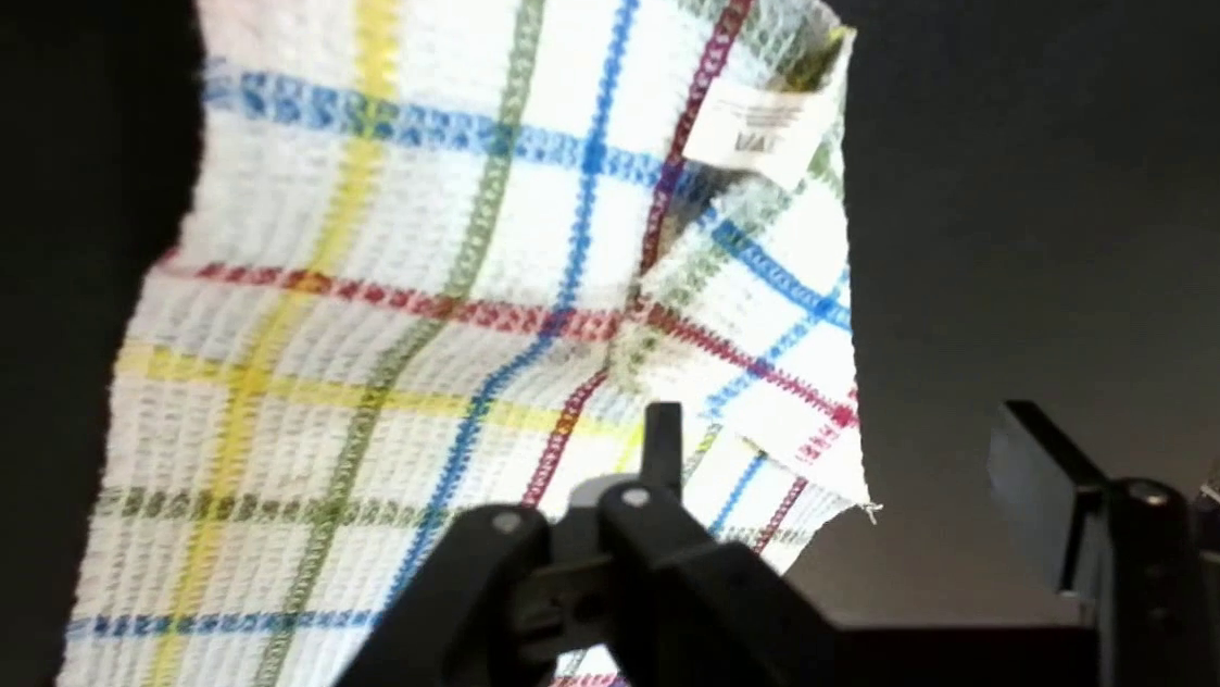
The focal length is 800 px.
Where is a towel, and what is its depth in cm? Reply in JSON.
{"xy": [465, 273], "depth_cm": 19.3}
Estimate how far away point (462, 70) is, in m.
0.165
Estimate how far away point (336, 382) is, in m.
0.201
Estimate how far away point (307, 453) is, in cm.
20.9
